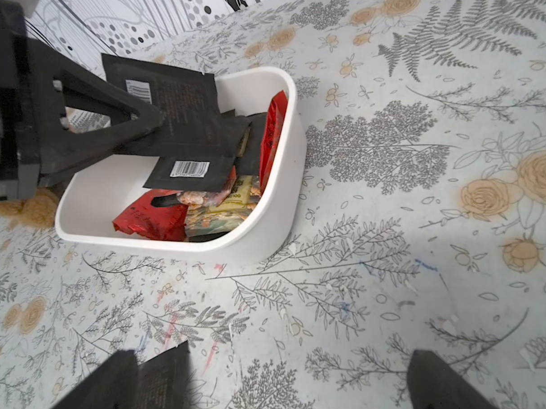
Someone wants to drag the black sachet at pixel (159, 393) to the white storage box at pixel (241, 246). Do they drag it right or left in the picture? Right.
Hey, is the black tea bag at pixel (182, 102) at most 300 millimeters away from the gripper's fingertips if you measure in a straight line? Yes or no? Yes.
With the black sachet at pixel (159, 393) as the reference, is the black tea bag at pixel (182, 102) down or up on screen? Up.
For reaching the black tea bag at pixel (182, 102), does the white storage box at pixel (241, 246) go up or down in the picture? Up.
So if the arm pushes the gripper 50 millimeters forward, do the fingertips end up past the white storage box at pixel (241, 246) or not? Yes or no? No.
